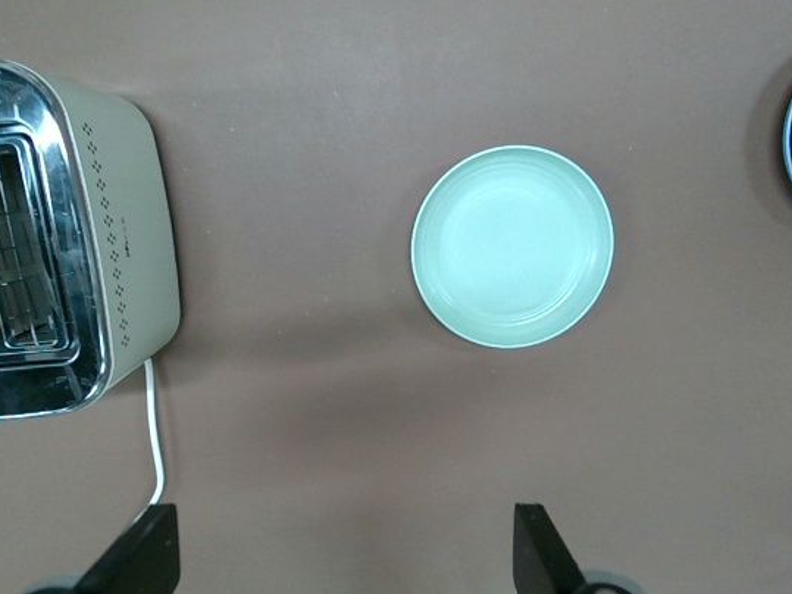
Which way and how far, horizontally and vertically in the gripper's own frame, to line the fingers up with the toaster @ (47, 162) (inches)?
8.5 inches left / 5.3 inches up.
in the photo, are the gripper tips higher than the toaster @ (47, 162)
No.
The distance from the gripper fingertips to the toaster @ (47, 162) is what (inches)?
13.4 inches.
